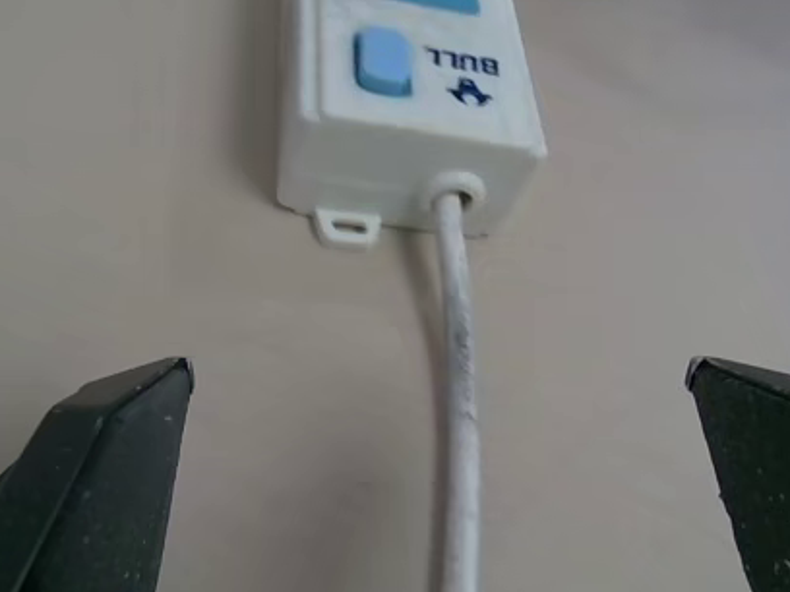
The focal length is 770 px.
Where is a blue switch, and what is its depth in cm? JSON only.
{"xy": [380, 47], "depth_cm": 16.9}
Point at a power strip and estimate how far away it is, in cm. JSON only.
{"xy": [411, 105], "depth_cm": 16.6}
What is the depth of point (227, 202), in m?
0.189
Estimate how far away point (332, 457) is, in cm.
15.9
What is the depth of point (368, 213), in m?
0.183
